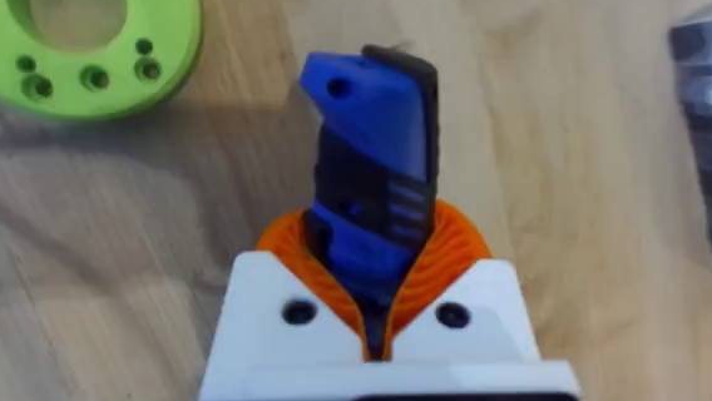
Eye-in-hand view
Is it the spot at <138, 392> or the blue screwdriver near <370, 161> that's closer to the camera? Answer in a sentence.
I'd say the blue screwdriver near <370, 161>.
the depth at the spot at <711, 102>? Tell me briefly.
Around 0.272m.
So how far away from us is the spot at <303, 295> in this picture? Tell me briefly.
Depth: 0.148m.
